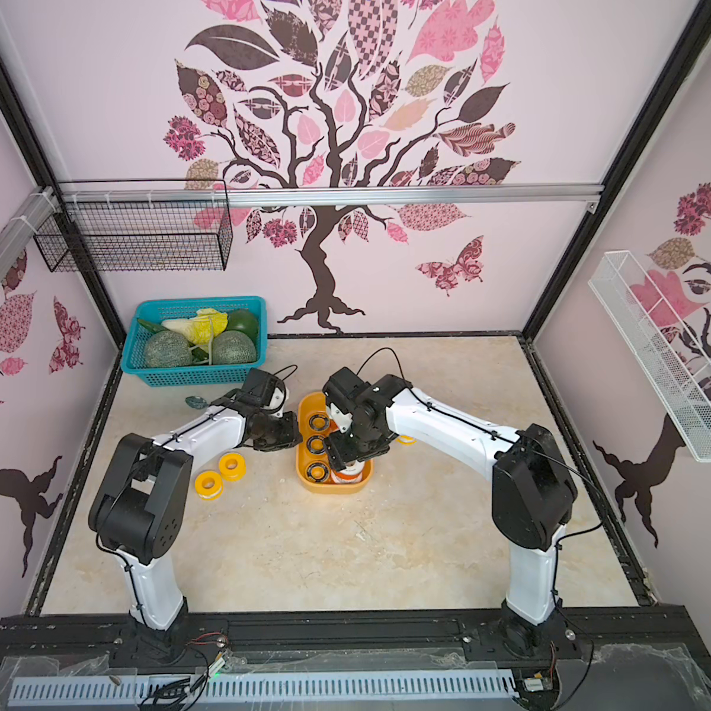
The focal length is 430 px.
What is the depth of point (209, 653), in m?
0.735
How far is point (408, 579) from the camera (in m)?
0.827
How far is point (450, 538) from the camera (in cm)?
87.8
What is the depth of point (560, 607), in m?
0.655
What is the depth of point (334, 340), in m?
1.231
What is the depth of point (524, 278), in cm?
114.9
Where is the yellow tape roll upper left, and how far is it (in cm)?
(233, 467), 96.2 cm
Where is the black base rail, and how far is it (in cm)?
(99, 658), 73.4 cm
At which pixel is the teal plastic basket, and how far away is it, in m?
(137, 368), 1.087 m
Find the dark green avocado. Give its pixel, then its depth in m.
(244, 320), 1.158 m
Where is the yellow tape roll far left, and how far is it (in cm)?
(208, 486), 93.2 cm
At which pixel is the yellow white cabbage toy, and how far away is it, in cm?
(199, 330), 113.1 cm
